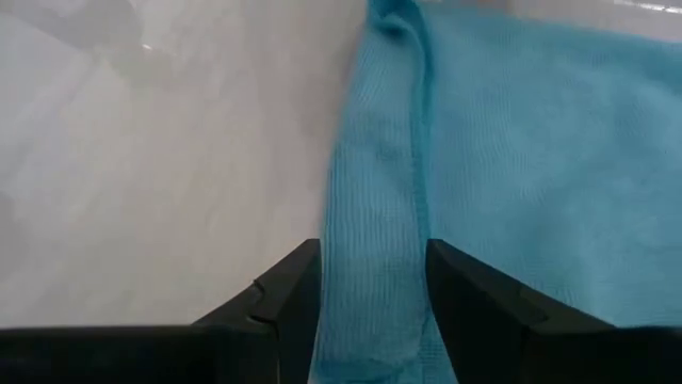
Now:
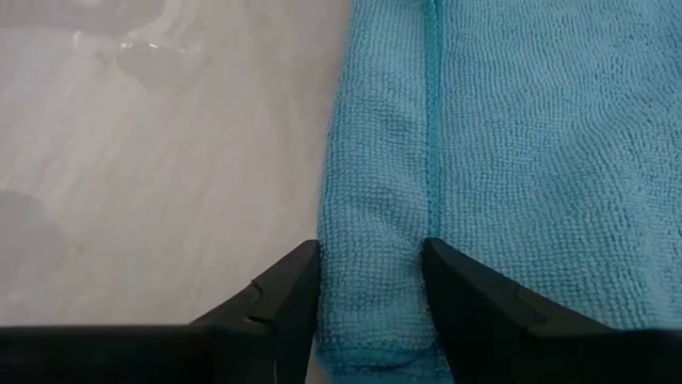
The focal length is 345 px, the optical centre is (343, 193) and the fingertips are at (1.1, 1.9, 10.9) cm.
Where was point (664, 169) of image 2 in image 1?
[607, 228]
